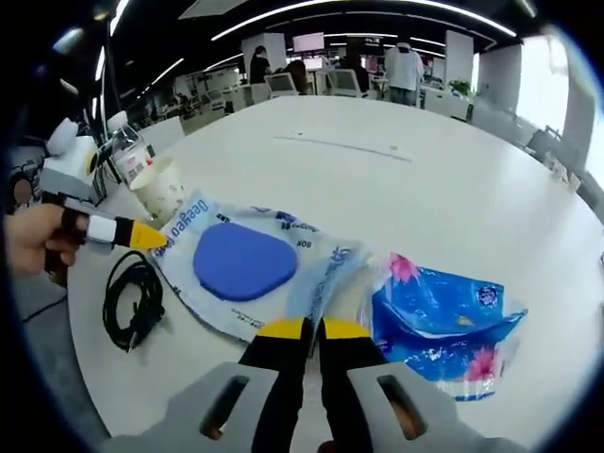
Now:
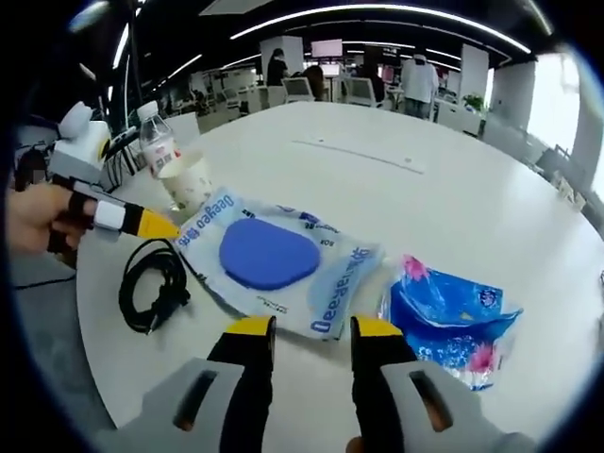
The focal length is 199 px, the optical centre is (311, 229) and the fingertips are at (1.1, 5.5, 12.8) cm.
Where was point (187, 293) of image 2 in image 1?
[162, 309]
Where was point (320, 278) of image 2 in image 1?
[298, 286]
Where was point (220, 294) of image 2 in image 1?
[194, 309]
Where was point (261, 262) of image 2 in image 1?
[235, 271]
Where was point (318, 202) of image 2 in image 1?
[297, 199]
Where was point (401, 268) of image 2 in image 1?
[387, 269]
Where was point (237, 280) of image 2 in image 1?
[212, 292]
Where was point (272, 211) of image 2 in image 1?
[246, 213]
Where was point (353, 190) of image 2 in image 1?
[335, 182]
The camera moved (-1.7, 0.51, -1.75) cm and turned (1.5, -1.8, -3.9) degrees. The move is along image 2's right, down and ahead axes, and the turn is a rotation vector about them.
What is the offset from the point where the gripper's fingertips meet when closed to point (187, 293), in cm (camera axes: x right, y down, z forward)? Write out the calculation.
Match in image 1: (162, 309)
Lens distortion: too large to triangulate
Depth by eye ≈ 15.1 cm
Right of the camera ≈ -11.4 cm
Down from the camera ≈ 5.9 cm
From the fingertips = (right, down, depth) - fingertips = (-11.4, 5.9, 15.1) - (1.1, 5.5, 12.8) = (-12.5, 0.4, 2.3) cm
Between the fingers? no
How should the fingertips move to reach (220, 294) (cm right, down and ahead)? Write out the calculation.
Match in image 1: (194, 309)
Lens distortion: too large to triangulate
Depth by eye ≈ 14.9 cm
Right of the camera ≈ -7.7 cm
Down from the camera ≈ 5.5 cm
From the fingertips = (right, down, depth) - fingertips = (-7.7, 5.5, 14.9) - (1.1, 5.5, 12.8) = (-8.8, 0.0, 2.1) cm
Between the fingers? no
